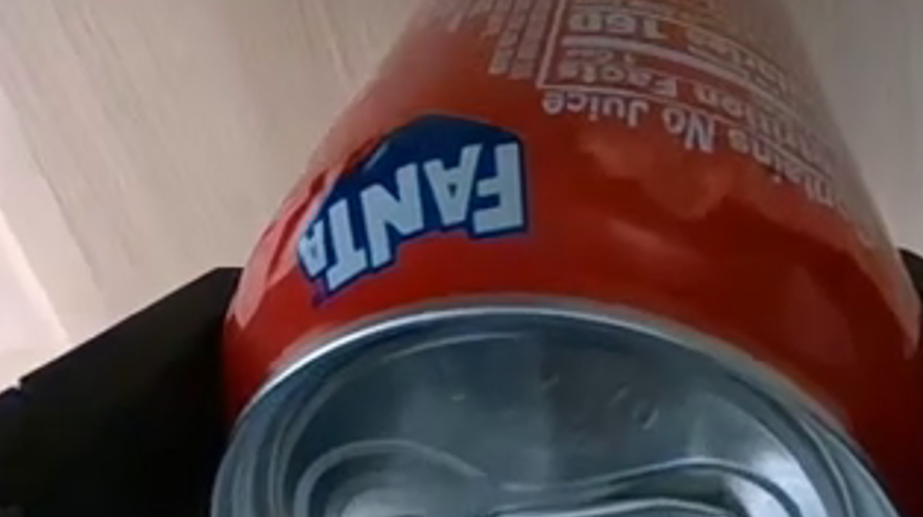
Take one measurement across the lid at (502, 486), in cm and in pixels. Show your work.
Physical size ≈ 5.2 cm
Edges: (218, 486), (877, 486)
Apparent size = 877 - 218 = 659 px
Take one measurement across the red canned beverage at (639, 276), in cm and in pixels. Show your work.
Physical size ≈ 5.5 cm
Edges: (244, 278), (899, 275)
Apparent size = √((899 - 244)² + (278 - 275)²) = 655 px
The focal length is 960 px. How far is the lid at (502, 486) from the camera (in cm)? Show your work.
Depth = focal length × physical size / apparent size = 960 × 5.2 / 659 = 7.6 cm
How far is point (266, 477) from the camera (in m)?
0.080
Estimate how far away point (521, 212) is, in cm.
7.2
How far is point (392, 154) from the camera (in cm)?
8.0
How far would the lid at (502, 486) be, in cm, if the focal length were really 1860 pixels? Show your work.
Depth = focal length × physical size / apparent size = 1860 × 5.2 / 659 = 14.7 cm
